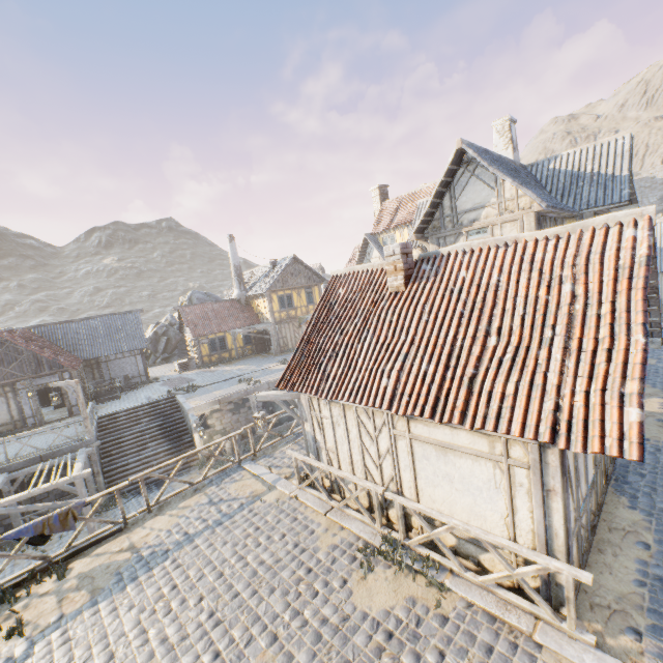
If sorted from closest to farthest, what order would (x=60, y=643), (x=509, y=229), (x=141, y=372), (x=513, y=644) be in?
(x=513, y=644) < (x=60, y=643) < (x=509, y=229) < (x=141, y=372)

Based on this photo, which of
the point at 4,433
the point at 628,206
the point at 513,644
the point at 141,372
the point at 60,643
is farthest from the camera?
the point at 141,372

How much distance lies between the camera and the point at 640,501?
7.16m

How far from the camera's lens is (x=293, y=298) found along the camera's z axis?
32.0 meters

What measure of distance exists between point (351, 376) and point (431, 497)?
2.97 metres

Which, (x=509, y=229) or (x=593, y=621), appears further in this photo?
(x=509, y=229)

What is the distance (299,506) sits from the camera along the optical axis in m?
8.79

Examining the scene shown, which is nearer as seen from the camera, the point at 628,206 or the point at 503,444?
the point at 503,444

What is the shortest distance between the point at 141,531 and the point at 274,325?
902 inches

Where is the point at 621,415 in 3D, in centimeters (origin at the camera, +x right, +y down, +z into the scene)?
(377, 110, 431)

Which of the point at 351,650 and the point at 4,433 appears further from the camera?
the point at 4,433

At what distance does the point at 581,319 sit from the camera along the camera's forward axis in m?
5.31

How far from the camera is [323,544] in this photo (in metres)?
7.36

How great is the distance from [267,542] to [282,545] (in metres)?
0.40

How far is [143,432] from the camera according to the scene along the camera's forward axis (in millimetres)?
19734

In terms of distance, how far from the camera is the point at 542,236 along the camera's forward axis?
671 centimetres

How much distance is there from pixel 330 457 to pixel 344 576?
2.63 metres

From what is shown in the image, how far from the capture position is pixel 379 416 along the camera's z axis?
7070 mm

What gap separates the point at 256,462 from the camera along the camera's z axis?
11.5m

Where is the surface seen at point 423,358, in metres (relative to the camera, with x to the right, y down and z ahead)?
(1.90, 0.57, 6.87)

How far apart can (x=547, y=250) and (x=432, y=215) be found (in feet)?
27.1

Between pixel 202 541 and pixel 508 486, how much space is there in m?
7.06

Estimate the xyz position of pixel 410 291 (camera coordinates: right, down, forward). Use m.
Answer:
(1.98, -1.00, 8.27)
